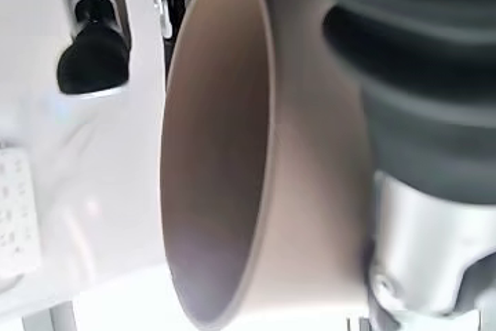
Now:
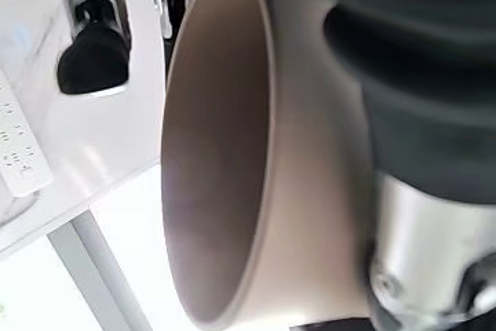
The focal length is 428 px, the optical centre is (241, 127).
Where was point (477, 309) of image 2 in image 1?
on the gripper
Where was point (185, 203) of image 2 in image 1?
moved
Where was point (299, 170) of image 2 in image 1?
moved
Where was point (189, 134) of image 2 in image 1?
moved
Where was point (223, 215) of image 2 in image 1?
moved
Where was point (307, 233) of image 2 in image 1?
moved
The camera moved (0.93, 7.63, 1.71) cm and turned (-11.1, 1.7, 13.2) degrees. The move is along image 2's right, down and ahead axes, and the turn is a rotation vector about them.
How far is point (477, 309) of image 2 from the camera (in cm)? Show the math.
In image 1: it moves with the camera, so can't triangulate
Estimated depth: about 8.7 cm
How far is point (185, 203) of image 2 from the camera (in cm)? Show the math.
In image 1: it moved, so can't triangulate
Estimated depth: about 14.4 cm
